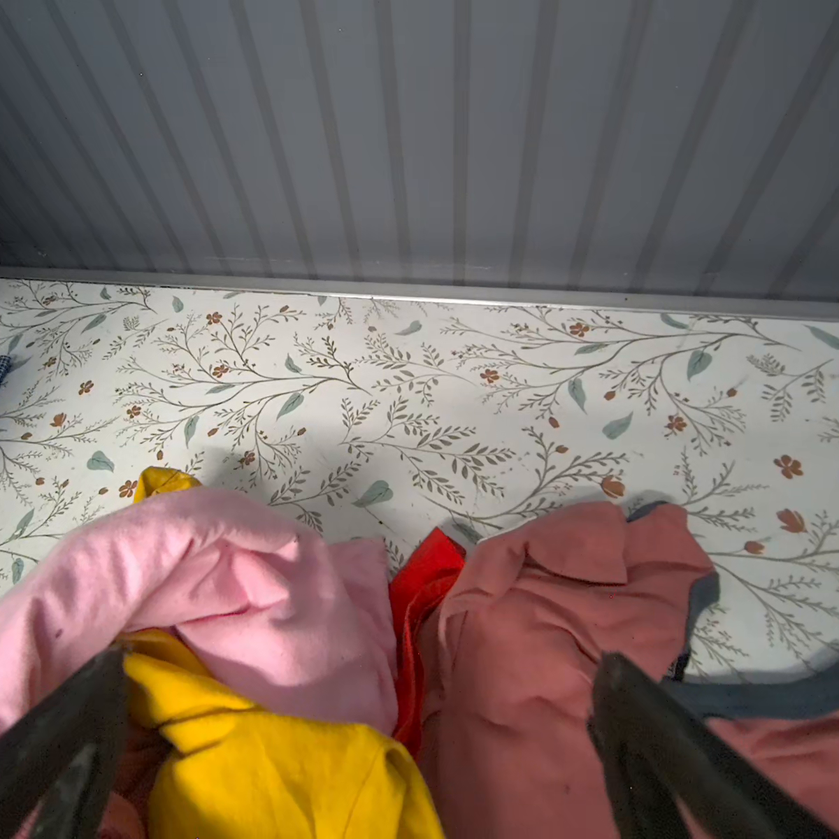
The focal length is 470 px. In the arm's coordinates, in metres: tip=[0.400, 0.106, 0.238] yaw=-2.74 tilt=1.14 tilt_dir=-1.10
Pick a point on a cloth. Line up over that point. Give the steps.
Cloth: pixel (577, 586)
Spot straight below the gripper: (399, 737)
Offset right in the picture: about 0.102 m
Offset up in the picture: about 0.073 m
Picture right, in the arm's axes = (cos(yaw), sin(yaw)) = (cos(-2.74), sin(-2.74)) = (-0.920, -0.391)
Picture up, in the arm's axes = (-sin(yaw), cos(yaw)) = (0.391, -0.920)
Move = offset right * picture right + offset up * picture up = 0.102 * (-0.920, -0.391) + 0.073 * (0.391, -0.920) = (-0.065, -0.107) m
Goal = tip + move = (0.400, 0.106) + (-0.065, -0.107) = (0.335, -0.001) m
Length of the move = sqrt((-0.065)^2 + (-0.107)^2) = 0.125 m
Lined up to begin with (within 0.02 m)? 0.125 >= 0.02, so no
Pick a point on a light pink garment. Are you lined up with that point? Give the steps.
Light pink garment: pixel (275, 601)
Spot straight below the gripper: (399, 737)
Offset right in the picture: about -0.058 m
Offset up in the picture: about 0.054 m
Picture right, in the arm's axes = (cos(yaw), sin(yaw)) = (cos(-2.74), sin(-2.74)) = (-0.920, -0.391)
Picture up, in the arm's axes = (-sin(yaw), cos(yaw)) = (0.391, -0.920)
Move = offset right * picture right + offset up * picture up = -0.058 * (-0.920, -0.391) + 0.054 * (0.391, -0.920) = (0.074, -0.027) m
Goal = tip + move = (0.400, 0.106) + (0.074, -0.027) = (0.474, 0.079) m
Length of the move = sqrt(0.074^2 + (-0.027)^2) = 0.079 m
Lined up (within 0.02 m)? 0.079 >= 0.02, so no
